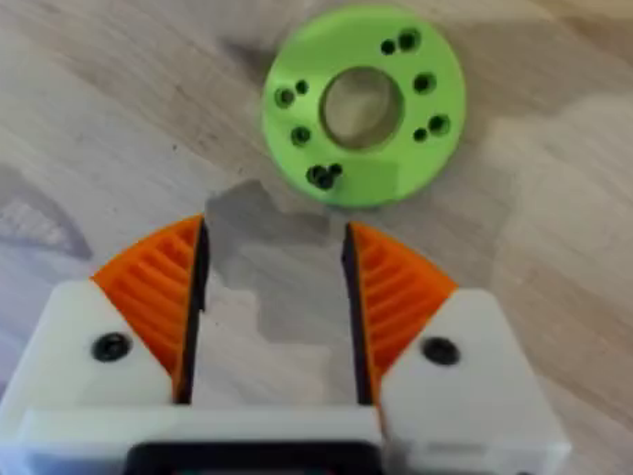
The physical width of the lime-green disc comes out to 9 cm.
